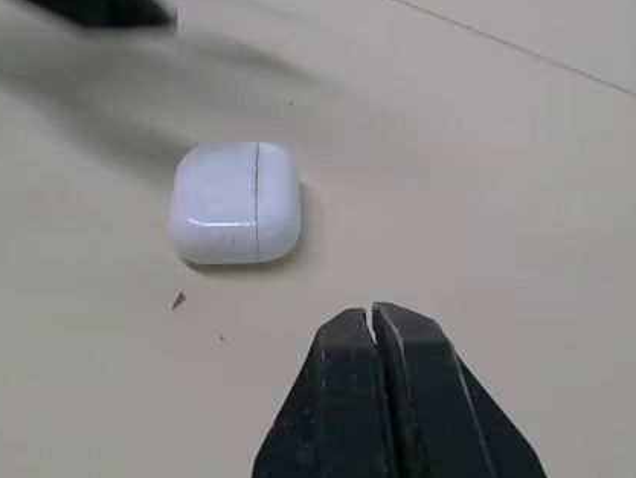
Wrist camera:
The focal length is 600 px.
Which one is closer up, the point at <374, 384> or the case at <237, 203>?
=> the point at <374, 384>
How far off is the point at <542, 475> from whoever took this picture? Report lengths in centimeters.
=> 6.3 cm
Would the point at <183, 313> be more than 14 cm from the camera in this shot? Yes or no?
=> yes
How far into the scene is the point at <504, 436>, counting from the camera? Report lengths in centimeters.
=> 6.7 cm
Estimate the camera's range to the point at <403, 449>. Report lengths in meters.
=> 0.063 m
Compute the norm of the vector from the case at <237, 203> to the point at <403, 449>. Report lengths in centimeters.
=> 13.6 cm
